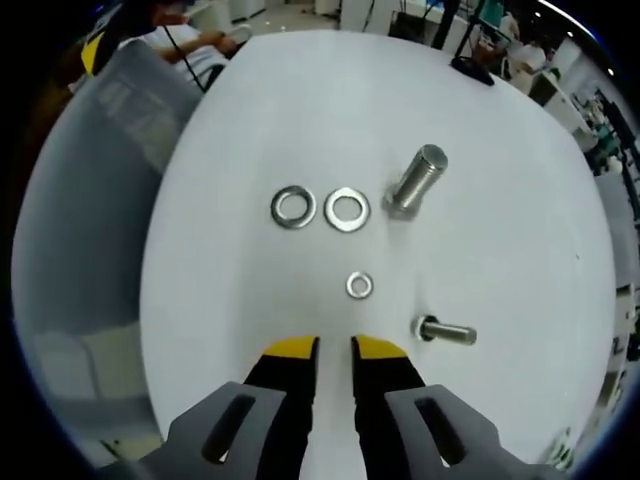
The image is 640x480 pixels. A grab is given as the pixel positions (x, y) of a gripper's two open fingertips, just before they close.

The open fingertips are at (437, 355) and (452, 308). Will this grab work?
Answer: Yes

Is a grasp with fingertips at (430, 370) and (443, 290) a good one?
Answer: Yes

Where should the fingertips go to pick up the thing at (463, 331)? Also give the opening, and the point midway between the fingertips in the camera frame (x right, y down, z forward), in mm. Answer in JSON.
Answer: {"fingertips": [[426, 346], [457, 320]], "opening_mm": 28, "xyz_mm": [71, 55, 109]}

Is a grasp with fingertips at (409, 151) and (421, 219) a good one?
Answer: Yes

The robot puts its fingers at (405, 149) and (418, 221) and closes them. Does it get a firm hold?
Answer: Yes

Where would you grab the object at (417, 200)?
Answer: [[391, 162], [440, 201]]

